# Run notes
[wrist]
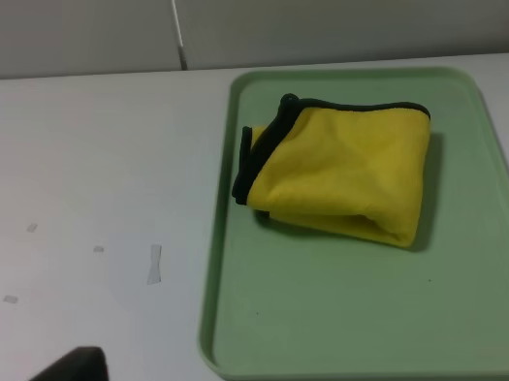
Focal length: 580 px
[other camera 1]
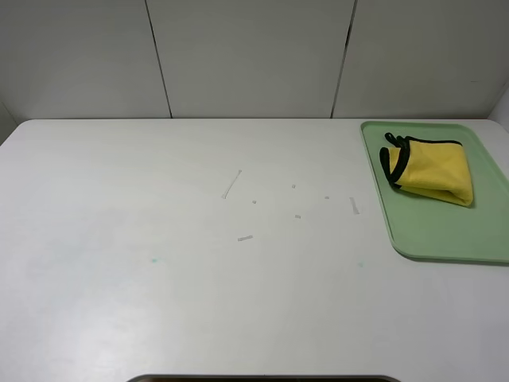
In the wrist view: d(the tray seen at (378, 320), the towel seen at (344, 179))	126 mm
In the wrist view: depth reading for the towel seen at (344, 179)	493 mm
